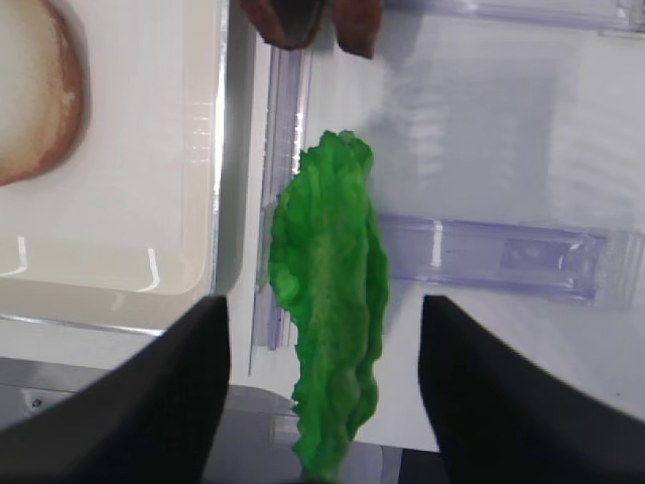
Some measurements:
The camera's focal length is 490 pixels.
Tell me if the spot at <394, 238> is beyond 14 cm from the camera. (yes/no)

Yes

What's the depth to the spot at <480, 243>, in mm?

Around 246 mm.

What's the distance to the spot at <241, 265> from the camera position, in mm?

I'd say 255 mm.

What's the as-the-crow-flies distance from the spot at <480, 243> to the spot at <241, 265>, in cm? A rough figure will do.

I'd say 12 cm.

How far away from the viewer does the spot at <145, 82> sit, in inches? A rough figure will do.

9 in.

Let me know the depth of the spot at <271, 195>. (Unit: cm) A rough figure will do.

I'd estimate 24 cm.

